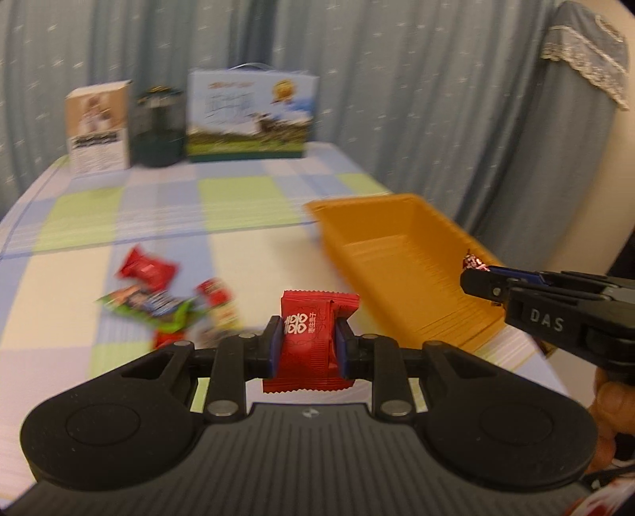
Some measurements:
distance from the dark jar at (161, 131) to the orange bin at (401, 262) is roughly 530 mm
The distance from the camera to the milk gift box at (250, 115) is 579 mm.
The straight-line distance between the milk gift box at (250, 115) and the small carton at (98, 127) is 331 mm.
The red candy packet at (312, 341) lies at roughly 134 mm from the camera.
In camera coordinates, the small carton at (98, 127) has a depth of 452 mm.
